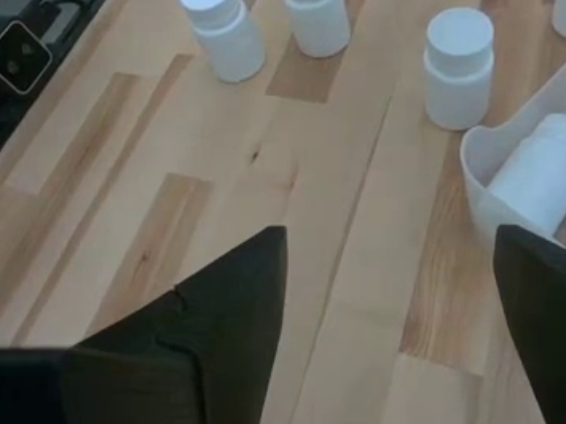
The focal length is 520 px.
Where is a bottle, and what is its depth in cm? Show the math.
Position in the image: (230, 35)
Endpoints: (198, 39), (248, 13)
Apparent span = √((248 - 198)² + (39 - 13)²) = 56 px
True span ≈ 3.7 cm
Depth = focal length · true span / apparent span = 520 · 3.7 / 56 = 34.4 cm
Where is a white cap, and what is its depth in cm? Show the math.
Position in the image: (459, 31)
Endpoints: (459, 8), (459, 75)
Apparent span = 75 - 8 = 67 px
True span ≈ 3.8 cm
Depth = focal length · true span / apparent span = 520 · 3.8 / 67 = 29.5 cm
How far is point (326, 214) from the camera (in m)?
0.32
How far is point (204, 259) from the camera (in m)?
0.31
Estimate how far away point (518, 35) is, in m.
0.36
